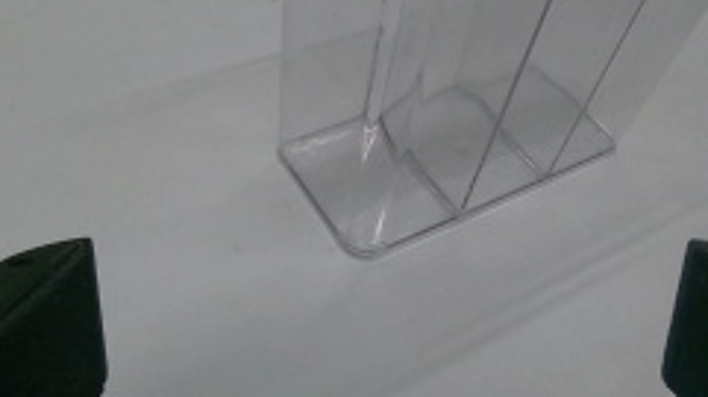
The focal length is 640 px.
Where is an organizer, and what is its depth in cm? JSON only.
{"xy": [483, 33], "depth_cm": 14.8}
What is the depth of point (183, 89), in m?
0.25
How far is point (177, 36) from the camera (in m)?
0.26
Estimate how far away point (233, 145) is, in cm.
23.3
